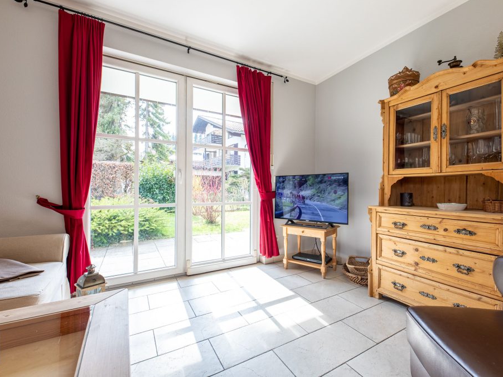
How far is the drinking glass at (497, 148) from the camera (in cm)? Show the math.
Edges: (497, 136), (497, 161)
Real size ≈ 17.3 cm
Size in pixels = 161 - 136 = 25 px
Focal length ≈ 230 px
Distance from the camera = focal length · real size / size in pixels = 230 · 17.3 / 25 = 159.2 cm
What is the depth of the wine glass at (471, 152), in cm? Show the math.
Edges: (471, 142), (471, 163)
Real size ≈ 16.2 cm
Size in pixels = 163 - 142 = 21 px
Distance from the camera = focal length · real size / size in pixels = 230 · 16.2 / 21 = 177.4 cm
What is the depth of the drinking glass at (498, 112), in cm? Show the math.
Edges: (498, 98), (498, 129)
Real size ≈ 21.4 cm
Size in pixels = 129 - 98 = 31 px
Distance from the camera = focal length · real size / size in pixels = 230 · 21.4 / 31 = 158.8 cm
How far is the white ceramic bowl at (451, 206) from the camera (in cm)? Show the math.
Edges: (436, 205), (466, 206)
Real size ≈ 23.4 cm
Size in pixels = √((466 - 436)² + (206 - 205)²) = 30 px
Distance from the camera = focal length · real size / size in pixels = 230 · 23.4 / 30 = 179.4 cm
